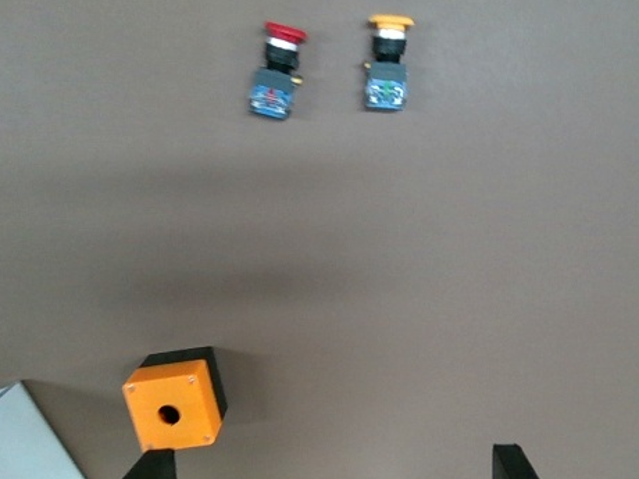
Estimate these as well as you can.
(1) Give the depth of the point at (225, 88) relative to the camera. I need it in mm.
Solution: Its depth is about 507 mm.
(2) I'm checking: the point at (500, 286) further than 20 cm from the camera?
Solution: Yes.
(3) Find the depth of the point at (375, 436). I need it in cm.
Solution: 59.0 cm, roughly.
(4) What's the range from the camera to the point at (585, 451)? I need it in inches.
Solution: Approximately 22.8 in.
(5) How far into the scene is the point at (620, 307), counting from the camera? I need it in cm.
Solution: The camera is 53.3 cm from the point at (620, 307).
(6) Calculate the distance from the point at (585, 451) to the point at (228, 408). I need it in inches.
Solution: About 16.0 in apart.
